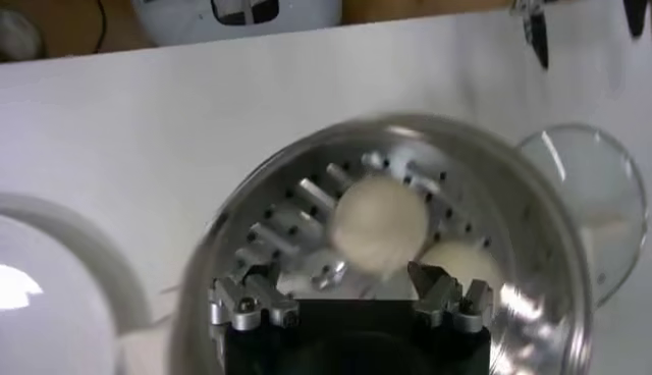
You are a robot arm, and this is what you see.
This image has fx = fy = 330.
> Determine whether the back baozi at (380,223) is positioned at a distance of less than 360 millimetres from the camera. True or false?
true
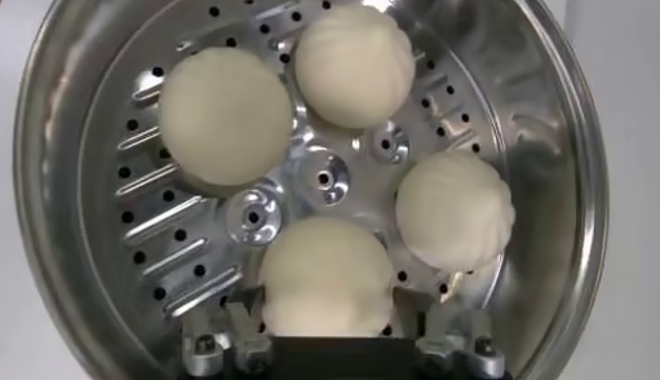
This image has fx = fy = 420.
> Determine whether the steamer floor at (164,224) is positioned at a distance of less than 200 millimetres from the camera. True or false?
false
